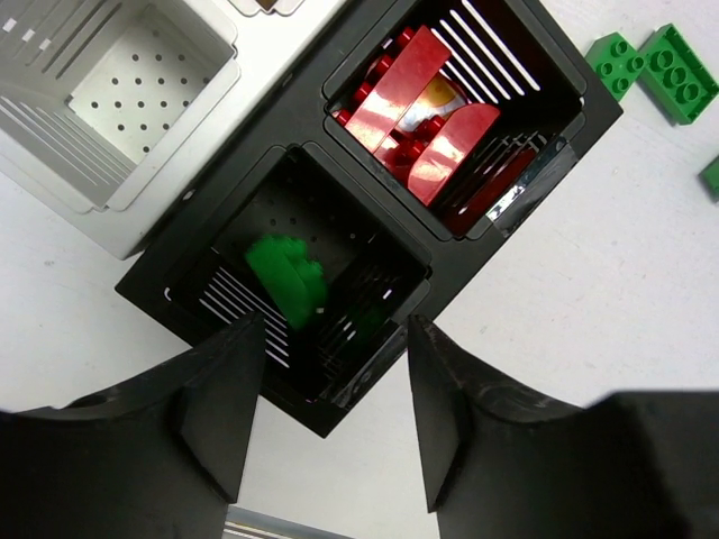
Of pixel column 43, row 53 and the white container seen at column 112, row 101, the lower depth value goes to pixel column 43, row 53.
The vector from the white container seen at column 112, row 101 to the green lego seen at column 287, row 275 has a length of 13.8 centimeters.
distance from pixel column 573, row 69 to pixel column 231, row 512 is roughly 36.4 centimeters
